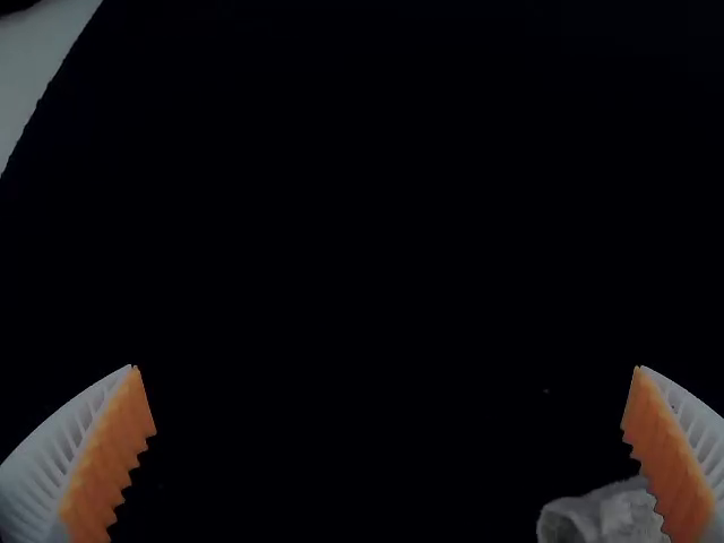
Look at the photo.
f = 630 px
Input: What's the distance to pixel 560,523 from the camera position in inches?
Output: About 9.1 in from the camera.
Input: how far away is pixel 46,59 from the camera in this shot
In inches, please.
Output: Roughly 16.7 in from the viewpoint.
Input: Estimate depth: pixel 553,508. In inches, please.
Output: I'd estimate 9.2 in.
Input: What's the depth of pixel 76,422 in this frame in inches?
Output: Depth: 3.9 in.
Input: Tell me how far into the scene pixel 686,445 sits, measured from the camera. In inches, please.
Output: Roughly 3.9 in.
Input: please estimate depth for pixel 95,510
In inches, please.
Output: The camera is 3.6 in from pixel 95,510.
